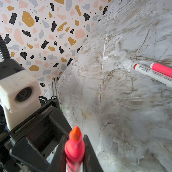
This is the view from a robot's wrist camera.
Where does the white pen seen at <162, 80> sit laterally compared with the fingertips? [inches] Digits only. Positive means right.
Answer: 6.5
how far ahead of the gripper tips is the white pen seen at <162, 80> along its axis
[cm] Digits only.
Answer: 9.9
